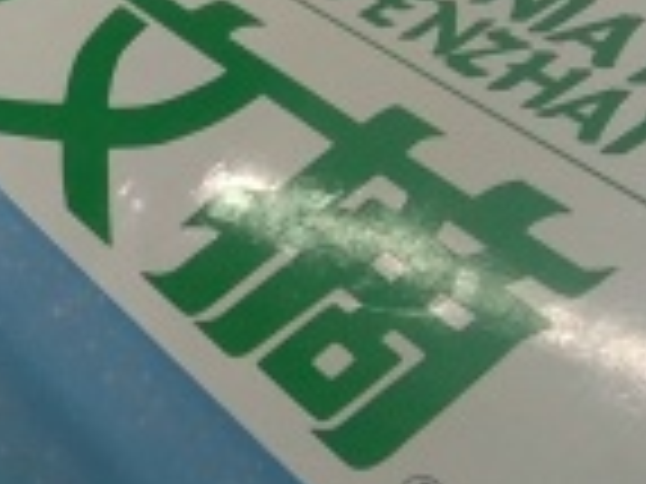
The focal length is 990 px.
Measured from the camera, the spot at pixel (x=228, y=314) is 3.5 inches away.
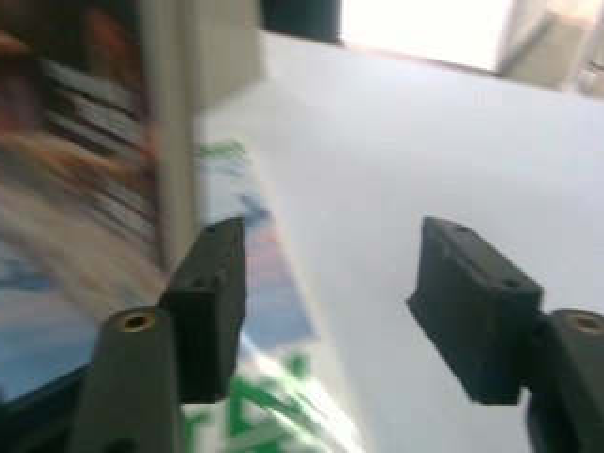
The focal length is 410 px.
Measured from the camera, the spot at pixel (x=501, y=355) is 2.9 inches away.
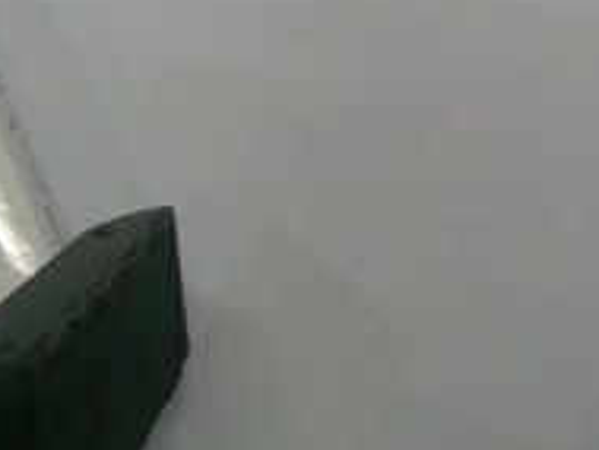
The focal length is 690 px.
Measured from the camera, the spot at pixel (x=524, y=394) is 3.8 inches away.
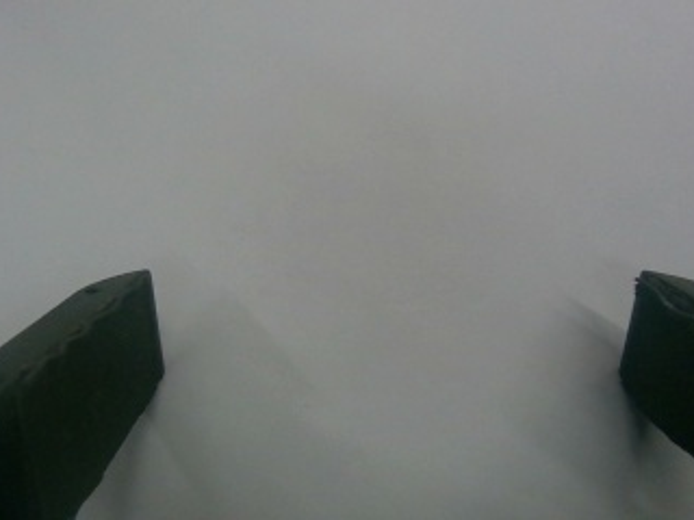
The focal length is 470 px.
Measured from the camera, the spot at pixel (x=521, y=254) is 4.2 inches away.
